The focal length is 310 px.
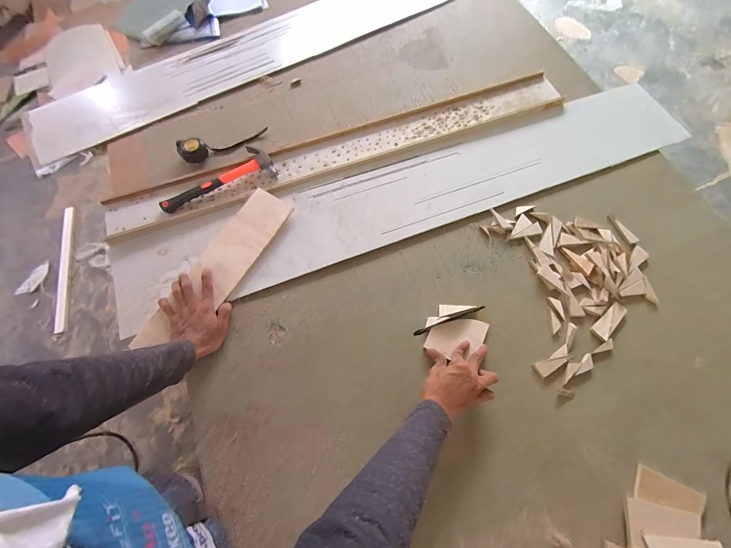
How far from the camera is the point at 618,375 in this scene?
0.587m

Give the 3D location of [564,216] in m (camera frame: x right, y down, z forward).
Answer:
(0.453, -0.131, 0.711)

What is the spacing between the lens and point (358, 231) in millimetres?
701

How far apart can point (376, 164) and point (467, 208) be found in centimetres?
24.2

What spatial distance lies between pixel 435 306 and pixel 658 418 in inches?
17.14

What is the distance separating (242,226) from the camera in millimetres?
683

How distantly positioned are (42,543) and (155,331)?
45.7cm

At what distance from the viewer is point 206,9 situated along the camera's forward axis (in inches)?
36.87

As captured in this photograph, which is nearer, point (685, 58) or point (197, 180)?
point (197, 180)

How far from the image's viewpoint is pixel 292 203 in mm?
718

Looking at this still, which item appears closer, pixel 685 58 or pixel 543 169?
pixel 543 169

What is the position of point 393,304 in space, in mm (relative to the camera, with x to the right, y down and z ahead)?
(58, 62, 640)

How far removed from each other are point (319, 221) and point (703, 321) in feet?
2.650

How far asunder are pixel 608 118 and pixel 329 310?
2.811 ft

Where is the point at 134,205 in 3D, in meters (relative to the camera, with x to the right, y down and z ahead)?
(-0.525, -0.156, 0.713)

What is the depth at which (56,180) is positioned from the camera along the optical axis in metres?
1.737

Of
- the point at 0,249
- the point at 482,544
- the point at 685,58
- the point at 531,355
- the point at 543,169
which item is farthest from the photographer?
the point at 685,58

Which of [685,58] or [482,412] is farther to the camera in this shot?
[685,58]

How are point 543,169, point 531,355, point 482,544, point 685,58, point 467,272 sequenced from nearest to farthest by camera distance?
point 482,544 < point 531,355 < point 467,272 < point 543,169 < point 685,58

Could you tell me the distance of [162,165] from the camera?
0.783 m

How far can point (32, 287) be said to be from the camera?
4.609 feet

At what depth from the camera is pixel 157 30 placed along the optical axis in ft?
2.993

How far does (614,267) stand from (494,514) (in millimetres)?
535
